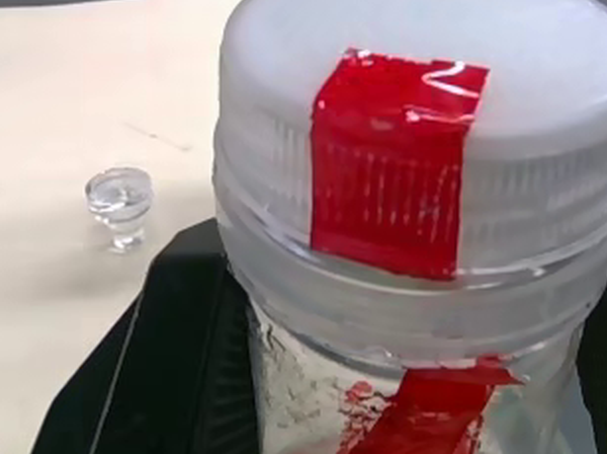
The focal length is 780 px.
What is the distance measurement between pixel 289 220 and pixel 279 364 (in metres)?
0.017

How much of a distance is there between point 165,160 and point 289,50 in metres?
0.363

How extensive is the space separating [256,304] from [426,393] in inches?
0.66

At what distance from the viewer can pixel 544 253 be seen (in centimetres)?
6.1

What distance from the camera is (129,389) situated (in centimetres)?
6.3

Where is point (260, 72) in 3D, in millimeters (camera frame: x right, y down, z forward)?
(-3, -12, 60)

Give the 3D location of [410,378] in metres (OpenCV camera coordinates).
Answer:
(0.009, 0.013, 0.067)

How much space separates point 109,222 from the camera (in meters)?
0.366

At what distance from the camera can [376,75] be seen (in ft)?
0.193

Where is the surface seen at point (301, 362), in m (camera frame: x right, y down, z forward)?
(0.000, 0.012, 0.070)

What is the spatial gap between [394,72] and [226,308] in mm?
26

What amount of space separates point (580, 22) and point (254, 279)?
1.47 inches

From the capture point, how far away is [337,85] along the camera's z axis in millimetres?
58

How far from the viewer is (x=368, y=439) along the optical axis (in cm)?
7.4

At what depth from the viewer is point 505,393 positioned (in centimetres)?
7.1

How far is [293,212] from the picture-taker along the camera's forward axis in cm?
6.1

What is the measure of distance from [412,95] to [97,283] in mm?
306

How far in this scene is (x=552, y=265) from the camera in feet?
0.203
